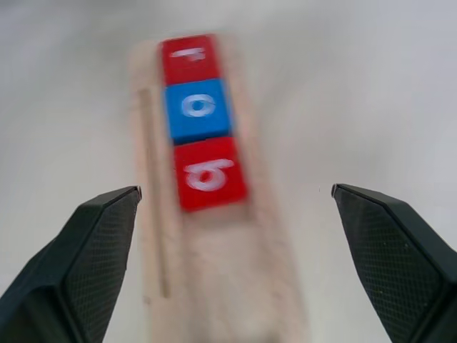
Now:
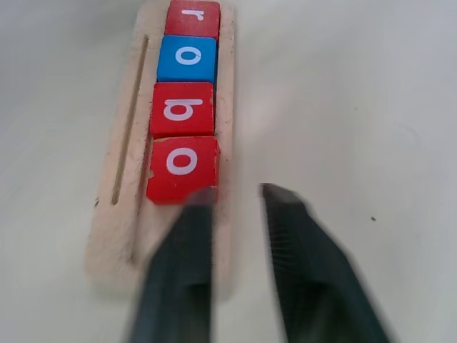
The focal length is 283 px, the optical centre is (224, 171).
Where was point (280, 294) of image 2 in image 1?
on the gripper
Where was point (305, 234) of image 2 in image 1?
on the gripper
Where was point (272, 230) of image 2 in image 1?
on the gripper
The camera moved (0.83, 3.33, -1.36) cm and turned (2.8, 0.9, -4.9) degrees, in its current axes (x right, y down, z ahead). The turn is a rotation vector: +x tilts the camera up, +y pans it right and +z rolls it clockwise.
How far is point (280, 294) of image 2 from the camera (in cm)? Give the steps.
In image 1: it moves with the camera, so can't triangulate
Estimated depth: about 7.7 cm
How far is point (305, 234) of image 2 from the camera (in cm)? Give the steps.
In image 1: it moves with the camera, so can't triangulate
Estimated depth: about 7.0 cm
